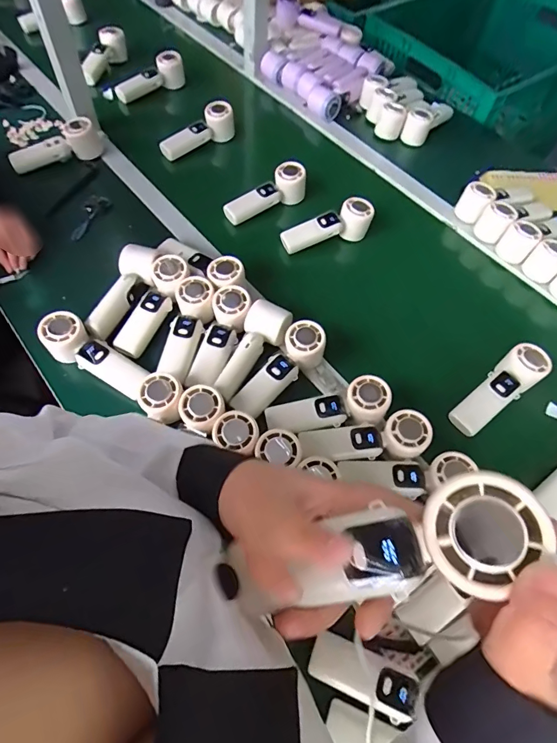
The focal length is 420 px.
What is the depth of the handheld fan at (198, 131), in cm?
86.7
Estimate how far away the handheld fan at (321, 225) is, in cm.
75.0
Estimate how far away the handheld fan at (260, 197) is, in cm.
77.3
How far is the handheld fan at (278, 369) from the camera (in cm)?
60.2
